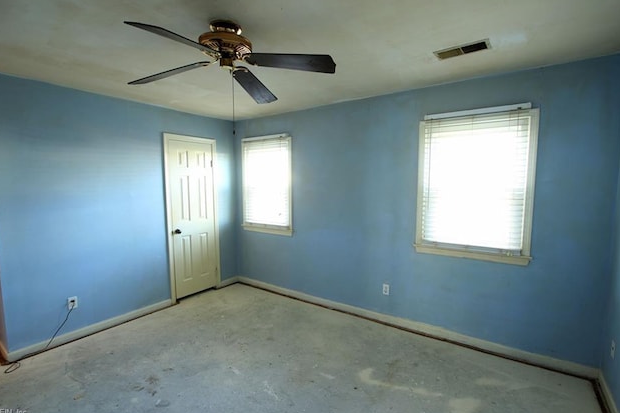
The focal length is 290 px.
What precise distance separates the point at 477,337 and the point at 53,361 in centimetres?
375

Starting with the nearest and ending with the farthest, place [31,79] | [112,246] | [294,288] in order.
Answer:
[31,79] → [112,246] → [294,288]

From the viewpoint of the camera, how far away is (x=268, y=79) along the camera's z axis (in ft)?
8.38

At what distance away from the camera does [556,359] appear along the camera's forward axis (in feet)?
7.72

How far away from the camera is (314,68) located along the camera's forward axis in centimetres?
156

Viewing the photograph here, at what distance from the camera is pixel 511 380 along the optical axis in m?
2.23

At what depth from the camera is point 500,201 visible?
97.5 inches

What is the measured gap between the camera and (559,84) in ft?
7.30

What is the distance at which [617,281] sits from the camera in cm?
200

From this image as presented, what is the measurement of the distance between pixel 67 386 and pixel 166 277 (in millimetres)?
1510

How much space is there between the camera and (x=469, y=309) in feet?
8.90

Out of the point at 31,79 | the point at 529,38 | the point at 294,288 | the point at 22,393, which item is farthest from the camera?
the point at 294,288

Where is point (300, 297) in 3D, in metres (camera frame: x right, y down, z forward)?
(-0.12, 1.20, 3.85)

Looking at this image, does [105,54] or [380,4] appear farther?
[105,54]

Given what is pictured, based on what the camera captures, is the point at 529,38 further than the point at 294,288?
No

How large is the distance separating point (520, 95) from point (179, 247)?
12.9 ft

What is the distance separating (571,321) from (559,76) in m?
1.91

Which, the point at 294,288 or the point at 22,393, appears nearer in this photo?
the point at 22,393

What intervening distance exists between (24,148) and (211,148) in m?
1.88

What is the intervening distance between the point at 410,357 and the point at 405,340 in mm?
280

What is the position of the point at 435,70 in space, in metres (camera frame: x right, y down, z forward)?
(1.02, -1.11, 2.36)

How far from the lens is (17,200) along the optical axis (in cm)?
252

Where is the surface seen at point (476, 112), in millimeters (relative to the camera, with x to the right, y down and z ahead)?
(1448, -817, 2521)
